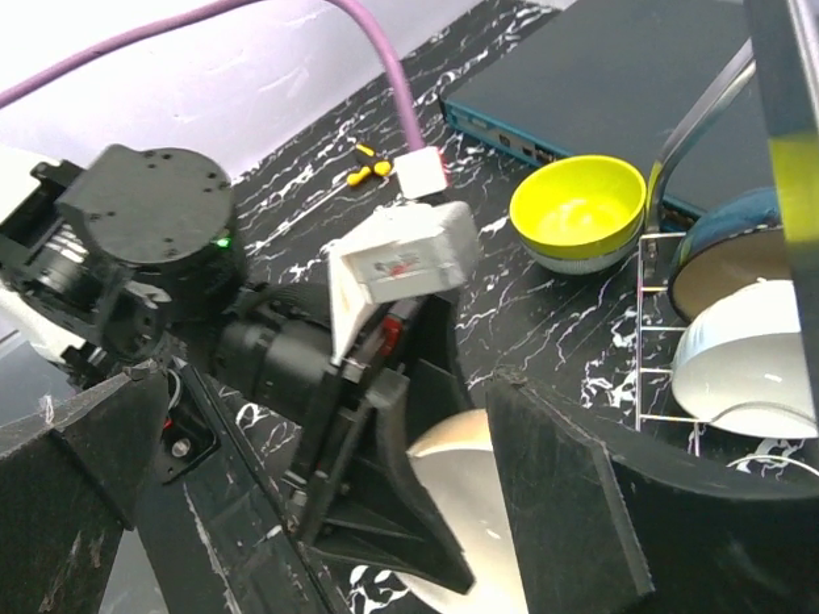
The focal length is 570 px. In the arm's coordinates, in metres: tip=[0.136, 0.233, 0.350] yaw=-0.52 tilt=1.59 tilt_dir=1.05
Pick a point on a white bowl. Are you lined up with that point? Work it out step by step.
White bowl: at (740, 374)
Spot straight below the gripper: (446, 543)
Gap right in the picture ≈ 0.178 m
Gap up in the picture ≈ 0.117 m
Picture right, in the arm's axes = (cos(yaw), sin(yaw)) = (cos(-0.52), sin(-0.52)) = (0.868, -0.497)
Picture up, in the arm's axes = (-sin(yaw), cos(yaw)) = (0.497, 0.868)
Move = gap right · picture right + gap up · picture up = 0.178 · (0.868, -0.497) + 0.117 · (0.497, 0.868) = (0.213, 0.013) m
Goal = tip + move = (0.136, 0.233) + (0.213, 0.013) = (0.349, 0.246) m
Length of the move = √(0.213² + 0.013²) = 0.213 m
Lined up (within 0.02 m)? 0.213 ≥ 0.02, so no
